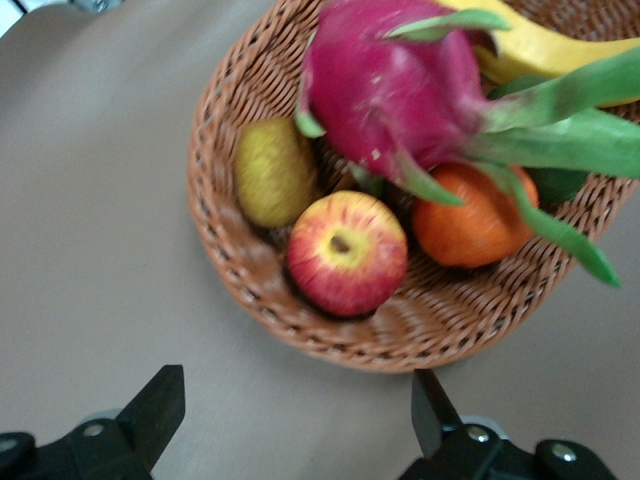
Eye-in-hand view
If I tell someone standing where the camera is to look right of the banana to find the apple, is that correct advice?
no
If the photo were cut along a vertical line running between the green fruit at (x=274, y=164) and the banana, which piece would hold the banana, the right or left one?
right
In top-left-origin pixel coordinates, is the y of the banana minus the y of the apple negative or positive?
negative
